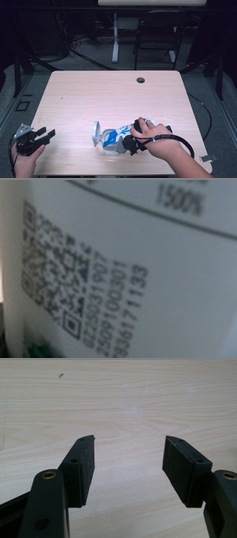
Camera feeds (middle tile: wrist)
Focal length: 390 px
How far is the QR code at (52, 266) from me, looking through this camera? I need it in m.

Depth: 0.061 m.

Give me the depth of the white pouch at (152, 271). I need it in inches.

That's 2.1 in.

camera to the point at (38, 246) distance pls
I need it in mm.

Depth: 61 mm.

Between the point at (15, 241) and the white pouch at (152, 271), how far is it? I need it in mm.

Approximately 25 mm.

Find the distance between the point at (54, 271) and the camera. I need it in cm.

6.1 cm.

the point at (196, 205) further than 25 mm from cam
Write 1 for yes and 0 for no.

1

